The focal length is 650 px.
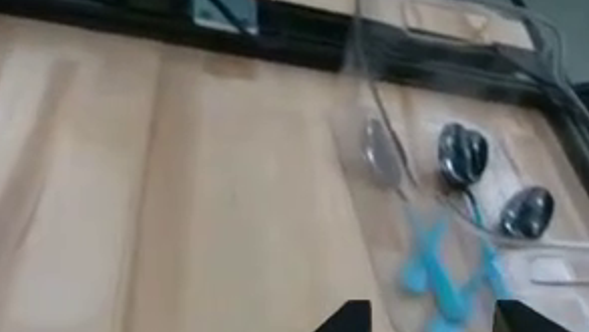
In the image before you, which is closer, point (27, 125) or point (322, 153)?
point (27, 125)

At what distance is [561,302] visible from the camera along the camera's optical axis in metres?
0.417

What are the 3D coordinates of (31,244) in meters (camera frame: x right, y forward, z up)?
(-0.139, 0.368, -0.043)

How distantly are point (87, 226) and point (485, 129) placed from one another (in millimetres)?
340

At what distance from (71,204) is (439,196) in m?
0.248

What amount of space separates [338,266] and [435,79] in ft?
0.827

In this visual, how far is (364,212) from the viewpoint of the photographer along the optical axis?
445 mm

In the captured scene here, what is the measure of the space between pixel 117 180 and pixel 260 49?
189 mm

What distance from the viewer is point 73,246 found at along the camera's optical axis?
0.373 meters

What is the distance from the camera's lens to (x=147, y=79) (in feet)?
1.664

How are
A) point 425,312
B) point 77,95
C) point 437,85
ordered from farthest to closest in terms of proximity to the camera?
point 437,85 > point 77,95 > point 425,312

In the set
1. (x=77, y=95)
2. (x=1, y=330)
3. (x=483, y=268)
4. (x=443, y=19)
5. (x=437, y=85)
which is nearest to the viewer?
(x=1, y=330)

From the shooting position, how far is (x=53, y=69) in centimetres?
49.0

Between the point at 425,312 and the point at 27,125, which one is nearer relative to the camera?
the point at 425,312

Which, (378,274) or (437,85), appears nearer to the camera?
(378,274)

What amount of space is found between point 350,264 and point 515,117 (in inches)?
10.74

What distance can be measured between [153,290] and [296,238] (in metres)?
0.095

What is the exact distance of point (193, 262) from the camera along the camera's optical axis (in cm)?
38.1

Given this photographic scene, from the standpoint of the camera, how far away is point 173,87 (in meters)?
0.506

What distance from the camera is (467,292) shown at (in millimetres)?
402

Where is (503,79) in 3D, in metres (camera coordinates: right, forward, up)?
(0.196, 0.598, 0.081)

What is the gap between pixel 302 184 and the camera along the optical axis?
454 mm

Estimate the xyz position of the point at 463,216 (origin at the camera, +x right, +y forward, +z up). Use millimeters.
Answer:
(123, 461, -36)
